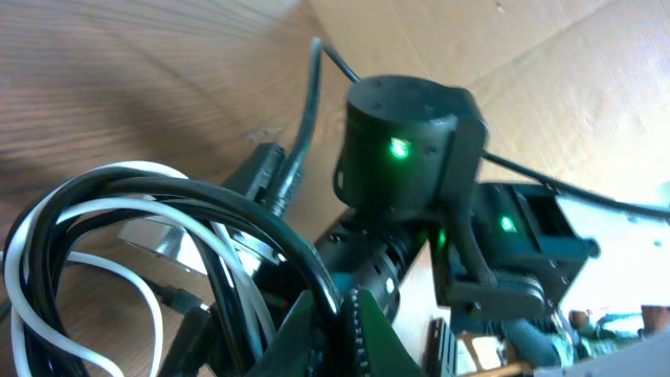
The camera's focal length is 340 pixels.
Where along the depth axis is the spot at (254, 22), counting from the camera (cm)? Just the number.
58.3

The spot at (308, 187) and the spot at (508, 41): which is further from the camera?
spot at (508, 41)

Say how far the spot at (508, 41) is from the spot at (308, 187). Give it in cm. Just the number.
60.6

What's the depth to the spot at (280, 133) (cm)? Just the number.
49.1

Compare the spot at (359, 351) with the spot at (410, 119): which one is closer to the camera?
spot at (359, 351)

dist the spot at (410, 119) to the spot at (280, 133) (cm)? Just the number.
36.5

